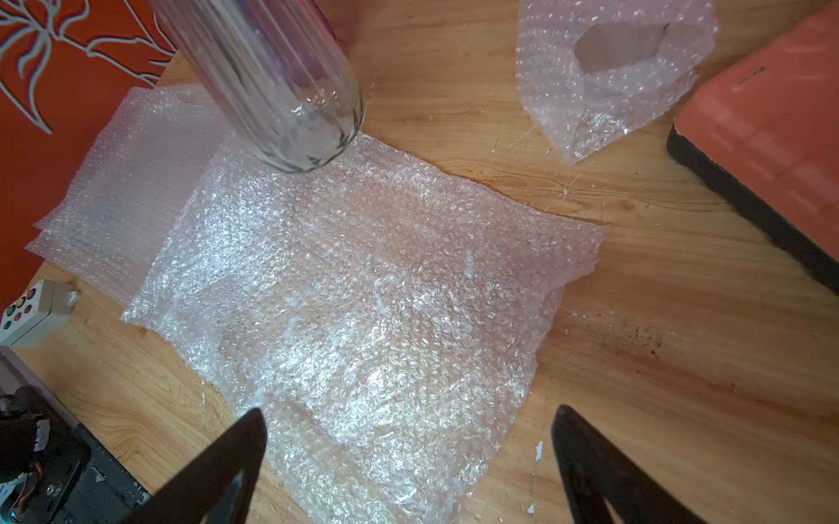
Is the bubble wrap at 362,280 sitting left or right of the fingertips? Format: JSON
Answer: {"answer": "left"}
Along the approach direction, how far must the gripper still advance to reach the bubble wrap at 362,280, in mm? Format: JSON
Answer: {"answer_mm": 192}
